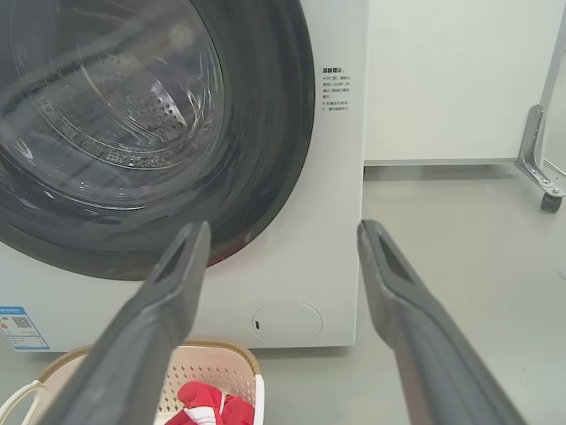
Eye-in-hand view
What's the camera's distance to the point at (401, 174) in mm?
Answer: 1304 mm.
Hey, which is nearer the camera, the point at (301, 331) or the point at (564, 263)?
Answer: The point at (301, 331).
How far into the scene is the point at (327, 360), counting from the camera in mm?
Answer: 657 mm.
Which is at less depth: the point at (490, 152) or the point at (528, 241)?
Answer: The point at (528, 241).
